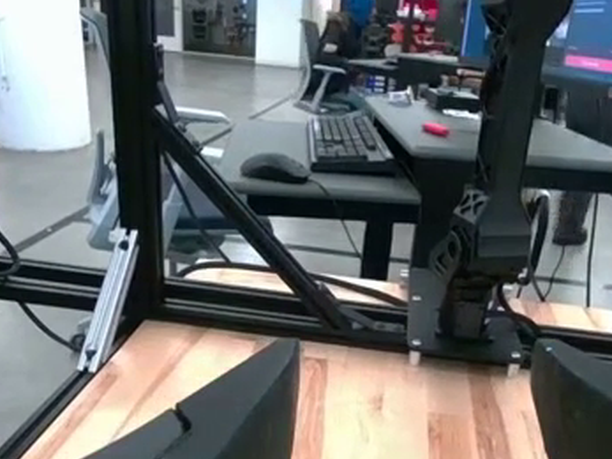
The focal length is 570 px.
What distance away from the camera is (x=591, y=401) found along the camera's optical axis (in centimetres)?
7.7

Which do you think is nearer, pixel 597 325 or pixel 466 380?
pixel 466 380

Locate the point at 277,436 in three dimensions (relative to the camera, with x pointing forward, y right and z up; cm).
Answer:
(8.7, -0.4, -3.2)

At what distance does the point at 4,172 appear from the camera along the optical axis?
378.1cm

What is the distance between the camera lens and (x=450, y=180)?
96.2cm

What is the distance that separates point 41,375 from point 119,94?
5.336 ft

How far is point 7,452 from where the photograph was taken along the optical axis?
1.502 ft

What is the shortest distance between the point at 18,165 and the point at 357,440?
396.8 cm

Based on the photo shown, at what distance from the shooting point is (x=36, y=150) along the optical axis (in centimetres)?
424.8

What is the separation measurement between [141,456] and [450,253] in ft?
1.802

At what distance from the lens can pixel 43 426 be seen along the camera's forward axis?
1.608 feet

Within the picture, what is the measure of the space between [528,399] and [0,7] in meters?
4.071

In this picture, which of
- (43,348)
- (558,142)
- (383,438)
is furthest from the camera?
(43,348)

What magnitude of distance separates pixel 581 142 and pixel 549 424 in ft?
3.825

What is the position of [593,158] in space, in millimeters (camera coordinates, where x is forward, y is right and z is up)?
(999, 523, 130)

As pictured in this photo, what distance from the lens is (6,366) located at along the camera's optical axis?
1.969 m

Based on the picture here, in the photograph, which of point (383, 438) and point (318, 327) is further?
point (318, 327)

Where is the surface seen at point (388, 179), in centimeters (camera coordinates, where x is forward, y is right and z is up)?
(104.5, 15.4, 9.1)

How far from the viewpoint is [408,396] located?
21.59 inches

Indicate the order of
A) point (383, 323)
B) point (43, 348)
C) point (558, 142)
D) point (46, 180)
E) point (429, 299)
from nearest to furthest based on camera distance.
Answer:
1. point (383, 323)
2. point (429, 299)
3. point (558, 142)
4. point (43, 348)
5. point (46, 180)

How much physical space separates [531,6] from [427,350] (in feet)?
1.135

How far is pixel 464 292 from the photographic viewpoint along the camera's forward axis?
596 millimetres

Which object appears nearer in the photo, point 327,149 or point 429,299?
point 429,299
